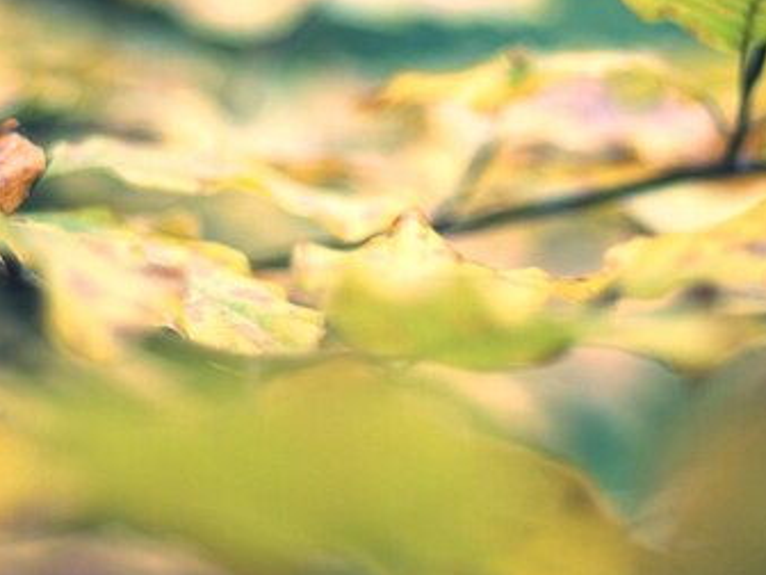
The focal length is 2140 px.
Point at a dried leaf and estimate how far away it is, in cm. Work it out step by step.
Position in the image: (226, 179)
Opposite edges: (58, 147), (395, 215)
Apparent size = sqrt((395 - 58)^2 + (215 - 147)^2) = 344 px
Physical size: about 6.1 cm
Depth = focal length * physical size / apparent size = 2140 * 6.1 / 344 = 37.9 cm
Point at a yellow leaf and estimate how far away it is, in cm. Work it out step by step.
Position in the image: (434, 302)
Opposite edges: (295, 272), (573, 329)
Apparent size = sqrt((573 - 295)^2 + (329 - 272)^2) = 284 px
Physical size: about 4.0 cm
Depth = focal length * physical size / apparent size = 2140 * 4.0 / 284 = 30.1 cm
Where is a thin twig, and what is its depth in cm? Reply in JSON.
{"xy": [614, 195], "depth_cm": 41.0}
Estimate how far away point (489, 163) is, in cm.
45.8
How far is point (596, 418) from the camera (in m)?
0.570
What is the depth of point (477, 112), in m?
0.448
